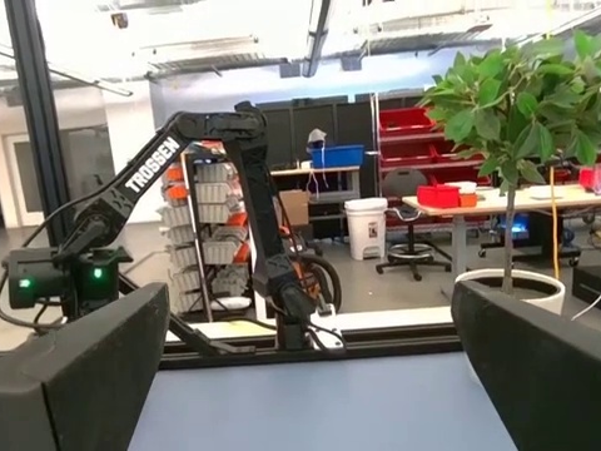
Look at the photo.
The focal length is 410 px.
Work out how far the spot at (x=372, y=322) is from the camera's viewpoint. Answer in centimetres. 74
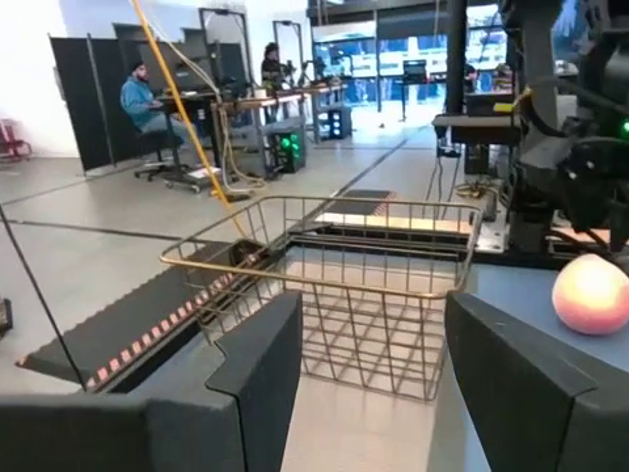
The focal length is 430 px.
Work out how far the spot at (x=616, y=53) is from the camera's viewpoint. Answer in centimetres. 34
